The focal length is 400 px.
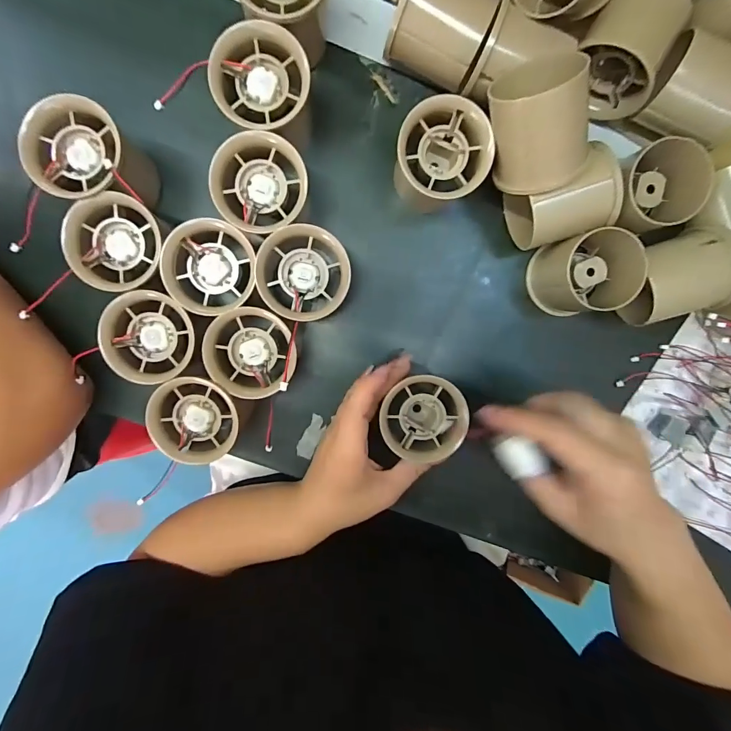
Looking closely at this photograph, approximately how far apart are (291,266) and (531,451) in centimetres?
17.3

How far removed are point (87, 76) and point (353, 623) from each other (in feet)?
2.358

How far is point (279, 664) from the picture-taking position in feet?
1.096

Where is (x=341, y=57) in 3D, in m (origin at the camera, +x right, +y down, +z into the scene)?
(-0.016, -0.208, 0.267)

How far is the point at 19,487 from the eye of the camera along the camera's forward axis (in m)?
0.463

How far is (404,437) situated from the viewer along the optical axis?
0.258 m

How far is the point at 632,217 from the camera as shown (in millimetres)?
251

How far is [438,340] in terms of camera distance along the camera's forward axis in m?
0.315

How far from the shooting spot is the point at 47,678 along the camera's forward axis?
24.8 cm

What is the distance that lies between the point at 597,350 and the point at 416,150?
0.638 ft

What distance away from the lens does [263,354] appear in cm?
24.8

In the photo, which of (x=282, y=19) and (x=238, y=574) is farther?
(x=238, y=574)

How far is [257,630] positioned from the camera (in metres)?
0.339

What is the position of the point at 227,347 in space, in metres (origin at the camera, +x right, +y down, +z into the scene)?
(-0.086, -0.011, 0.245)

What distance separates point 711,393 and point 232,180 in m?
0.362

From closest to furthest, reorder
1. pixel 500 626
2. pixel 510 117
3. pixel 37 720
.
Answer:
pixel 510 117 < pixel 37 720 < pixel 500 626

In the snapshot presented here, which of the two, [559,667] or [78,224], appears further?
[559,667]

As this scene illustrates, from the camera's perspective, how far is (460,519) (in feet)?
1.008

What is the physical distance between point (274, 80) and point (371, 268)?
5.27 inches

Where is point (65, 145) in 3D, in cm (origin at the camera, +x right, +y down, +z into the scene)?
(-17.5, -12.8, 23.0)

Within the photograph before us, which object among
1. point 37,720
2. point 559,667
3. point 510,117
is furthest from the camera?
point 559,667

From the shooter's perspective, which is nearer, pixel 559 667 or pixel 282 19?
pixel 282 19

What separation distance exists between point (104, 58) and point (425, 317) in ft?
1.862
